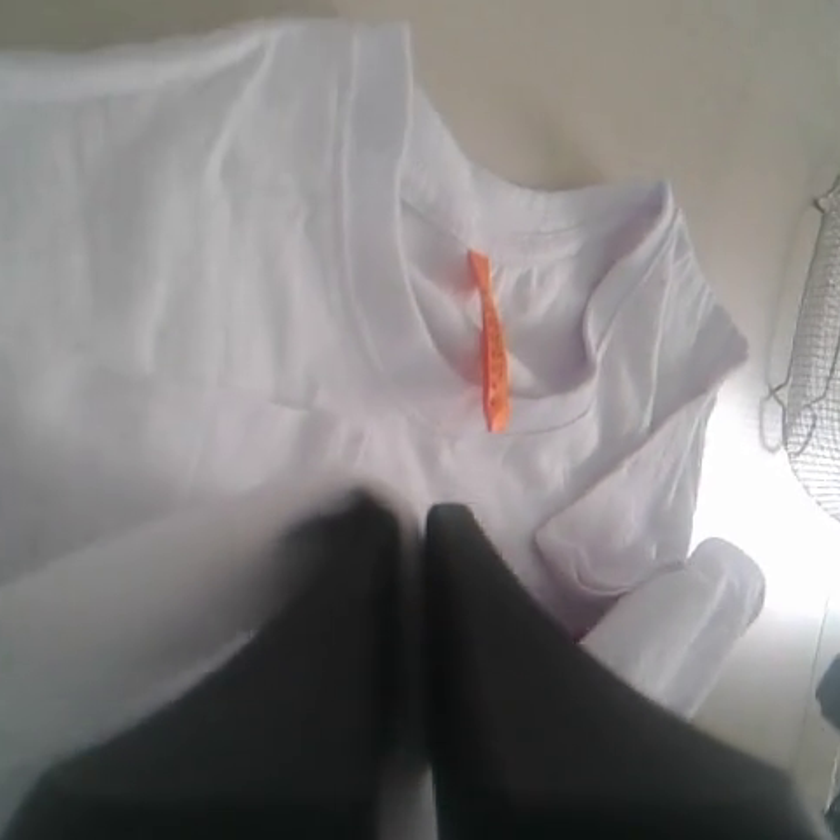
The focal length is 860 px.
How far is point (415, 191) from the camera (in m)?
0.238
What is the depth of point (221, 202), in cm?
18.2
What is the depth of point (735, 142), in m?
0.435
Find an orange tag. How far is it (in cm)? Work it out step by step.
Pixel: (496, 368)
Endpoints: (483, 256), (499, 431)
Size in the image = √((499 - 483)² + (431 - 256)²) = 176 px
Actual size ≈ 5.5 cm
Distance from the camera = focal length · actual size / size in the image = 860 · 5.5 / 176 = 26.9 cm
